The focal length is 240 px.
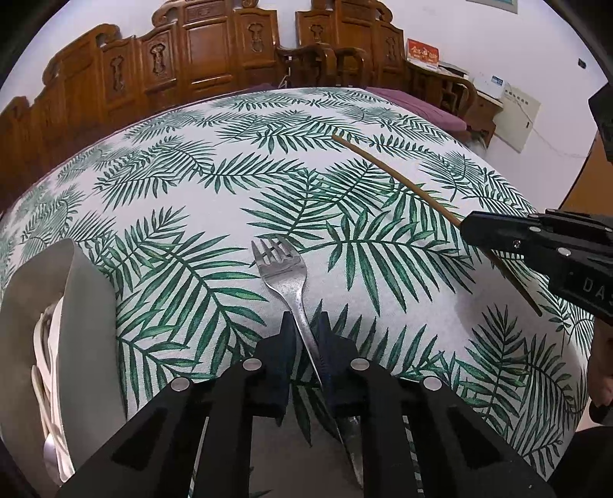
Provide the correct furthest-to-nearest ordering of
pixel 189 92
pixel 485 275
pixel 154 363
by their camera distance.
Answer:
pixel 189 92 > pixel 485 275 > pixel 154 363

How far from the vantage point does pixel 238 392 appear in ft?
0.211

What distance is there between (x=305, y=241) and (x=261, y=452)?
138mm

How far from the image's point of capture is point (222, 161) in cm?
23.8

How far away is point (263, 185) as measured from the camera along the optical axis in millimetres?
209

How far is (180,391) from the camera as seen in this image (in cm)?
6.2

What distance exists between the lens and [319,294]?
144mm

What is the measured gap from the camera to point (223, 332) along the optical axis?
0.126 metres

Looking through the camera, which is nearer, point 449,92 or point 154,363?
point 154,363

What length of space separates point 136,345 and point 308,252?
0.438 feet

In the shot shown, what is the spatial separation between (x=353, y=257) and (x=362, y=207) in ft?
0.189

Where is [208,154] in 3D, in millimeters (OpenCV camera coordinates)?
(-119, -130, 250)

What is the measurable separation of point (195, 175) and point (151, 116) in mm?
1007

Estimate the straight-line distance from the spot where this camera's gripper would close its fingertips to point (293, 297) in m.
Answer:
0.016

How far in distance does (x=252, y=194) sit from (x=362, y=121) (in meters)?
0.266

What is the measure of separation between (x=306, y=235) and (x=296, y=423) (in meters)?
0.125

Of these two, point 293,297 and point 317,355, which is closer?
point 317,355

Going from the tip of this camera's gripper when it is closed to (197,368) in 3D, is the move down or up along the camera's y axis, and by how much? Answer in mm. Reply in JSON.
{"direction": "down", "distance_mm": 25}

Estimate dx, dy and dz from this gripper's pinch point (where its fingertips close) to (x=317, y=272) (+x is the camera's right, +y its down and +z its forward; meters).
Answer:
(0.007, -0.027, 0.023)

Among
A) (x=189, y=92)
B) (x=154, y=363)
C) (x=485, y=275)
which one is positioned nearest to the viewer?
(x=154, y=363)

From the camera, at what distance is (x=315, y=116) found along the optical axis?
337mm

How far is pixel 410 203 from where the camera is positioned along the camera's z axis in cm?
20.4

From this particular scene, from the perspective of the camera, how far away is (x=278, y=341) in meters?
0.098

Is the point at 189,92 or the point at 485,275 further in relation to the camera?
the point at 189,92

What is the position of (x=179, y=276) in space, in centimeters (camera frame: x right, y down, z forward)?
(-8.8, 1.1, 14.7)

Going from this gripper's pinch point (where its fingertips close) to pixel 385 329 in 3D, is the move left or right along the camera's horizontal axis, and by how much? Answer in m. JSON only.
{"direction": "right", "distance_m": 0.047}

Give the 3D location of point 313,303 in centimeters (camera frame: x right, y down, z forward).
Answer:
(0.4, 2.6, 14.0)
